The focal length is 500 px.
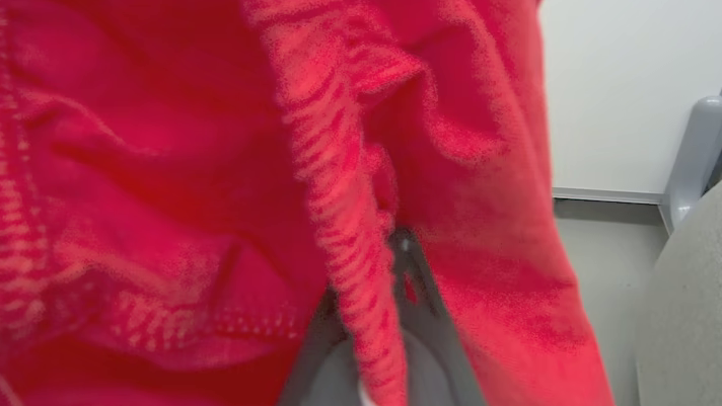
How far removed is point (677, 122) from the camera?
2.053 ft

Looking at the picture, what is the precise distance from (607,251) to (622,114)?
218 millimetres

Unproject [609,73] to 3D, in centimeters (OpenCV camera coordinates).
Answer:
(31.1, -16.3, 60.7)

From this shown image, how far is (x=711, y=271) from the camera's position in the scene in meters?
0.34

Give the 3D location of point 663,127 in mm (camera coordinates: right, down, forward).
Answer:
(400, -101, 634)

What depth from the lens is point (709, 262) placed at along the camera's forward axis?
34.7cm

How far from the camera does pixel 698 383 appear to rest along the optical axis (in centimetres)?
32.0

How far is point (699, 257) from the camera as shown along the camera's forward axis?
36.2cm

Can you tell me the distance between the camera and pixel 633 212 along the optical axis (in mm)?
789

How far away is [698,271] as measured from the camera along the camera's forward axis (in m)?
0.35

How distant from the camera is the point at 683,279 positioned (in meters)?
0.38

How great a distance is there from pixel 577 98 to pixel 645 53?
9.5 cm

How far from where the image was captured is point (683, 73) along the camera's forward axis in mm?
583

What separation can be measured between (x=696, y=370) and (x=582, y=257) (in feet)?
1.38

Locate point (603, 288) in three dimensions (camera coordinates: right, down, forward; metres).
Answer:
(0.347, 0.122, 0.688)
